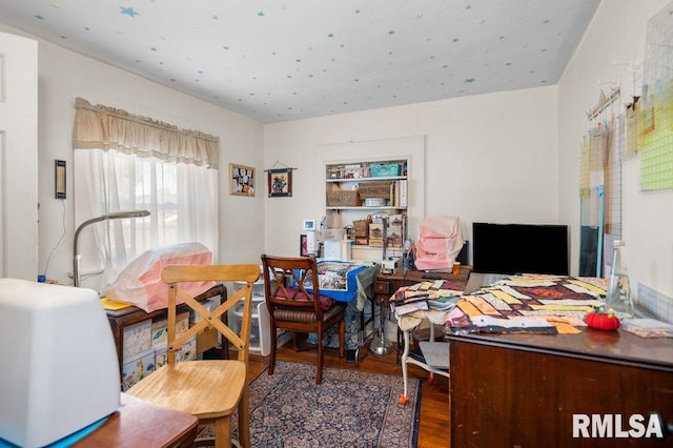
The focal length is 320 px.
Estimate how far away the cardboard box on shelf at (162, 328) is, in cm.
216.4
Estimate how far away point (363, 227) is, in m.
3.31
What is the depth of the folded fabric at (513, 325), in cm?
86.4
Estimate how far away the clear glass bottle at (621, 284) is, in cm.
96.0
